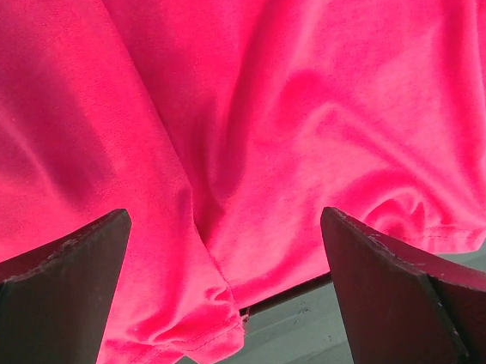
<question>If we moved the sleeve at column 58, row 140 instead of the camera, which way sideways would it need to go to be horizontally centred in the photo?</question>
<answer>Right.</answer>
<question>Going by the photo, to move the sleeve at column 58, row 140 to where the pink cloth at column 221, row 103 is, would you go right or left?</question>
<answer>Right.</answer>
